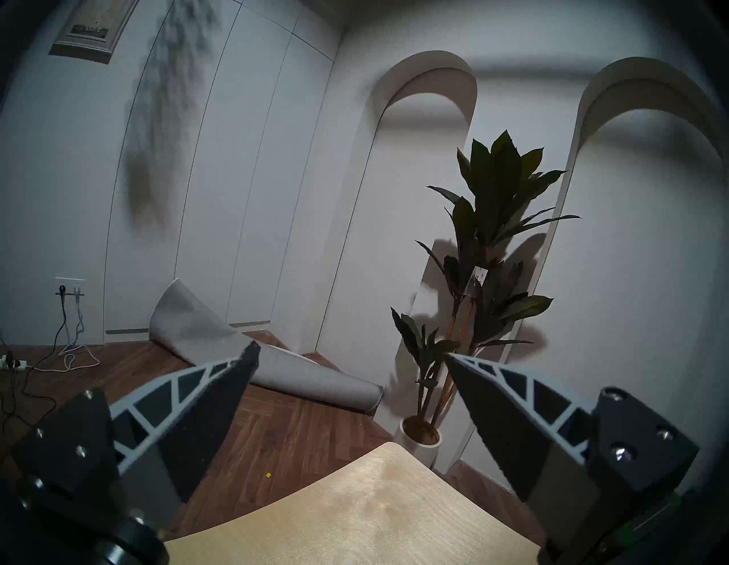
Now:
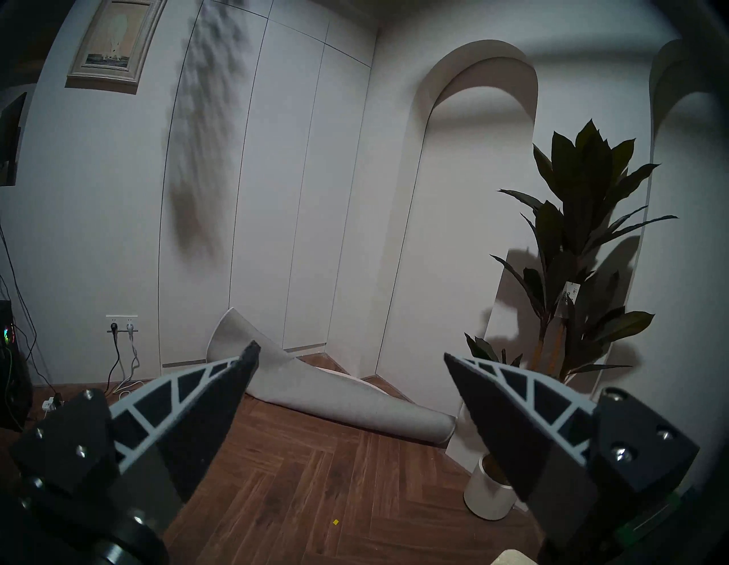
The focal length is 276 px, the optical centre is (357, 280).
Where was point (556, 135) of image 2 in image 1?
[475, 141]
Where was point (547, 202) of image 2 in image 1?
[462, 198]
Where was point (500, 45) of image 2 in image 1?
[451, 57]
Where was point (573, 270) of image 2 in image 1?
[482, 257]
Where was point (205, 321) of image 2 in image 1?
[150, 291]
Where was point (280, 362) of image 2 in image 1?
[223, 335]
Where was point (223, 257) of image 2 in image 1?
[172, 227]
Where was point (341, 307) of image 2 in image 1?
[286, 287]
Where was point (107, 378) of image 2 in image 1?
[53, 341]
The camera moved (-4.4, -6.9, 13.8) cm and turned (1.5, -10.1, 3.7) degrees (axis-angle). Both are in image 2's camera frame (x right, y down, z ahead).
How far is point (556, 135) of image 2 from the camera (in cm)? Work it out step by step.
Same point in image 1: (475, 141)
Lens distortion: too large to triangulate
Estimated depth ≈ 69.9 cm
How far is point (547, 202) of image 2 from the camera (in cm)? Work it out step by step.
Same point in image 1: (462, 198)
Lens distortion: too large to triangulate
Estimated depth ≈ 78.2 cm
